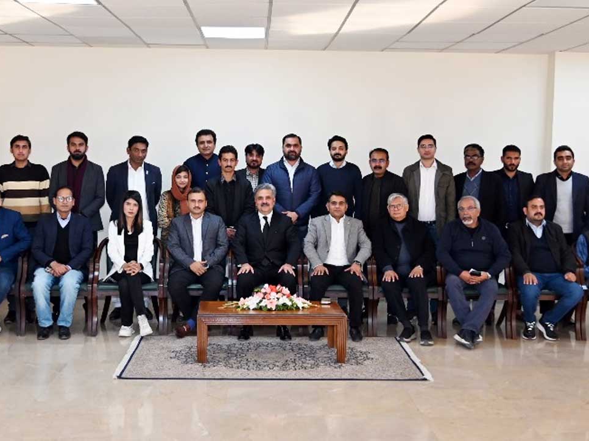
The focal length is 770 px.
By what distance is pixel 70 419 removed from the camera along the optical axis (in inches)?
172

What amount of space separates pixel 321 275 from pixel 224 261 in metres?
0.93

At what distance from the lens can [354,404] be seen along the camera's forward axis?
188 inches

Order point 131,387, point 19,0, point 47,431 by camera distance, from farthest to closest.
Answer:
1. point 19,0
2. point 131,387
3. point 47,431

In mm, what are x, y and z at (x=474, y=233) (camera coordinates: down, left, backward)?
(114, -1599, -6944)

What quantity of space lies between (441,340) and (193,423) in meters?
2.95

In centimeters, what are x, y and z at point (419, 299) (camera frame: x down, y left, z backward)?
(68, -107, -669)

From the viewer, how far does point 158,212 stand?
25.1ft

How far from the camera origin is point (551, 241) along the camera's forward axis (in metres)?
7.02

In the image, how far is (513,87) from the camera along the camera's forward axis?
9341 mm

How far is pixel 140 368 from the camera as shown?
216 inches

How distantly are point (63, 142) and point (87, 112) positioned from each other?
1.46ft

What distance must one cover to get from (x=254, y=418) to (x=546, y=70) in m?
6.51

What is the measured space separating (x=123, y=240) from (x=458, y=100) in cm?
454

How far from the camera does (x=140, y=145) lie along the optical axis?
7458 mm

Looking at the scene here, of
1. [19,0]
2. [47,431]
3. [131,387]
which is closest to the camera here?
[47,431]

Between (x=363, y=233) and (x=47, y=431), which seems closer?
(x=47, y=431)

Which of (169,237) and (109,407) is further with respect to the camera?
(169,237)

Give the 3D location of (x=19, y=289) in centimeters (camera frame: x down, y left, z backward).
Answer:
(60, 238, -658)

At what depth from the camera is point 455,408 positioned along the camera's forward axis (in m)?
4.73

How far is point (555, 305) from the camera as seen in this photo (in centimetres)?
687

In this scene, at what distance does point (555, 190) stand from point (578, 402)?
123 inches

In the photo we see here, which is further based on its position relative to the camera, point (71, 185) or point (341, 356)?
point (71, 185)
